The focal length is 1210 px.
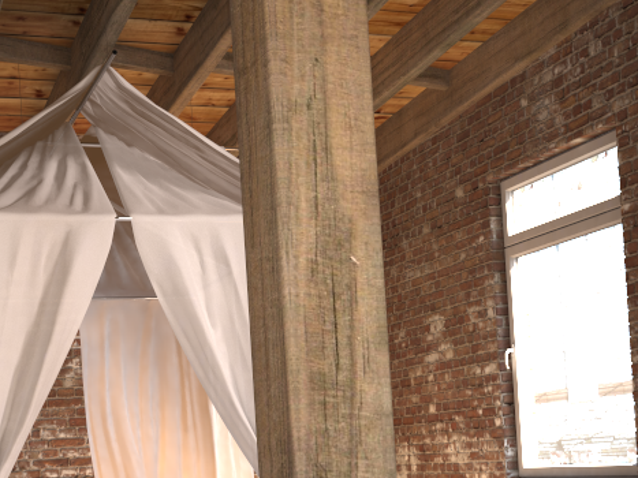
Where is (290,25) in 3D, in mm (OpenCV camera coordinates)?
(-77, -536, 3205)

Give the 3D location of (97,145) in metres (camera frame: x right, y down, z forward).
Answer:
(-1.04, -0.43, 5.76)

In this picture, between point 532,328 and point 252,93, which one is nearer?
point 252,93

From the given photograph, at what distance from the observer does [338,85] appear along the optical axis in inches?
127

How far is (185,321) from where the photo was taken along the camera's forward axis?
4726mm

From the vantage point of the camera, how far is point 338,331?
122 inches

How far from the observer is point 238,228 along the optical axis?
191 inches

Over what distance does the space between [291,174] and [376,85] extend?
14.1ft

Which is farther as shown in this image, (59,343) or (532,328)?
(532,328)

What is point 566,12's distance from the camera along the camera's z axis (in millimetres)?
6562

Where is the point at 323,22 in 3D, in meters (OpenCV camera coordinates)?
(0.01, -0.55, 3.24)

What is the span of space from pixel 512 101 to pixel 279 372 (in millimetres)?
4389

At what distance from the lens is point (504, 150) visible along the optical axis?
7.21m

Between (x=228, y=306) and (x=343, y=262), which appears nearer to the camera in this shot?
(x=343, y=262)

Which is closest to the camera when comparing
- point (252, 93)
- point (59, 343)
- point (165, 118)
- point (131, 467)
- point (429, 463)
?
point (252, 93)

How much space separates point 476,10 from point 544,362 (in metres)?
2.01

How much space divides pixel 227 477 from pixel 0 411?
224cm

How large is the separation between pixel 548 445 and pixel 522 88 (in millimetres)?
2037

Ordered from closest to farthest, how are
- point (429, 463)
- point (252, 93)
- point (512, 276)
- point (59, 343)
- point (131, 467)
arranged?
1. point (252, 93)
2. point (59, 343)
3. point (131, 467)
4. point (512, 276)
5. point (429, 463)

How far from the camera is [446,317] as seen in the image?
7846 mm

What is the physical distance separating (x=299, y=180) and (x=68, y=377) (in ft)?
17.1

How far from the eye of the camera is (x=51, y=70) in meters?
7.18

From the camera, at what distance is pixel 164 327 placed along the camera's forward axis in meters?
6.98
